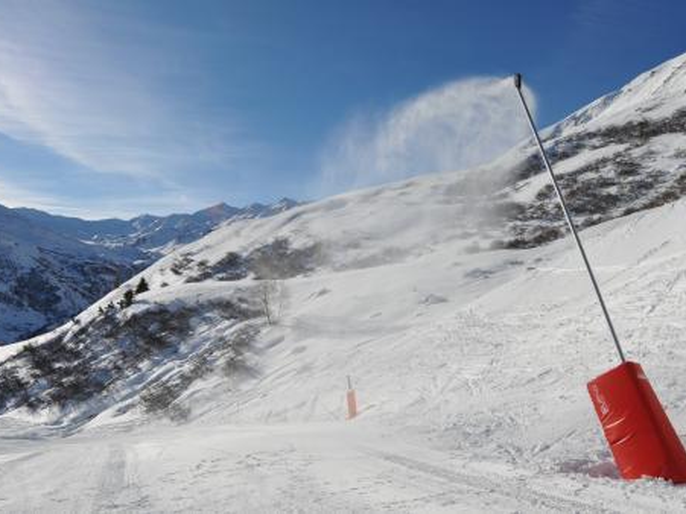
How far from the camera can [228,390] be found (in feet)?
157

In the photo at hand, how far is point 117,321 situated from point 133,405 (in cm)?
2625

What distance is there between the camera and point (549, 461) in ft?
31.7

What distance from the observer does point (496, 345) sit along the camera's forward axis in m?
23.9

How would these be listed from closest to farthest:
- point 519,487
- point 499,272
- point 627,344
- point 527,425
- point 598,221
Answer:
point 519,487 → point 527,425 → point 627,344 → point 499,272 → point 598,221

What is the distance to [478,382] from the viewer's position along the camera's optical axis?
19229 millimetres

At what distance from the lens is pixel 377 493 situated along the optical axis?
8822 mm

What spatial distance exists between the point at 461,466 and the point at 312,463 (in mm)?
3159

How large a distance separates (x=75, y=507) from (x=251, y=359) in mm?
42947

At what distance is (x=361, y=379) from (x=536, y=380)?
13.2m

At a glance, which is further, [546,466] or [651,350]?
[651,350]

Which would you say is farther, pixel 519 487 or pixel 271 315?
pixel 271 315

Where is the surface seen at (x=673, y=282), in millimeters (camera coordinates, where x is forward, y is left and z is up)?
(18758, -10733, -818)

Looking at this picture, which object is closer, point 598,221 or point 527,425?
point 527,425

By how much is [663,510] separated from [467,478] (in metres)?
3.26

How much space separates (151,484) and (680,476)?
355 inches

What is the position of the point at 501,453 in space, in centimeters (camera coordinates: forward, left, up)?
(1096, -298, -371)

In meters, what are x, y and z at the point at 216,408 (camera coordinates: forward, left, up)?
(43.98, 9.34, -11.23)

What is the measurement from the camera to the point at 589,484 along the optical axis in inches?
312

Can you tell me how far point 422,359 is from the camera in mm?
26888

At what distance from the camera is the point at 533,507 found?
7.32 m

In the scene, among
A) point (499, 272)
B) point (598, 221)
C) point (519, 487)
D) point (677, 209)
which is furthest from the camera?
point (598, 221)

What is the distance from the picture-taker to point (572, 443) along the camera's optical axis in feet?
34.2
